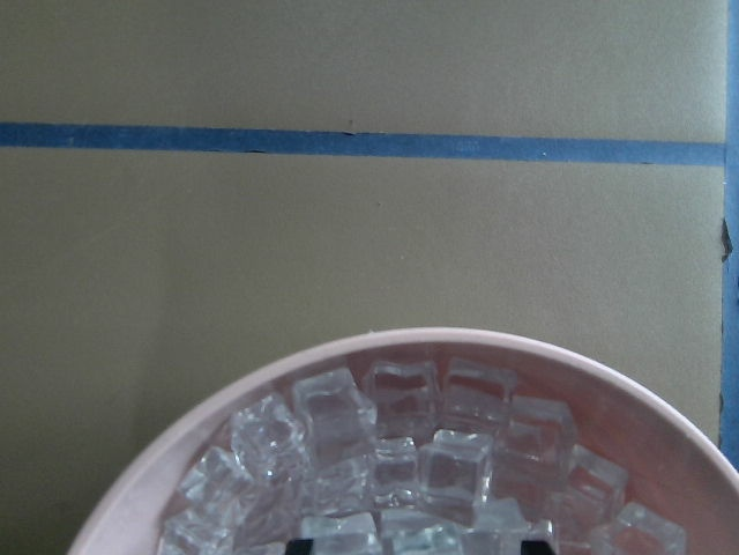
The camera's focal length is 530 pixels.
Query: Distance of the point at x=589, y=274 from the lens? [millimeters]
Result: 237 mm
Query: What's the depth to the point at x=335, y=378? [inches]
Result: 7.1 in
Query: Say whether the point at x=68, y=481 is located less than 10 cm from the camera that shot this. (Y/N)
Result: N
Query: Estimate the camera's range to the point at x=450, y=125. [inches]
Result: 9.2 in
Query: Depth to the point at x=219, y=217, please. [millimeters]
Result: 228 mm
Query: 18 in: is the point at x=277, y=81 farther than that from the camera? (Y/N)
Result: N
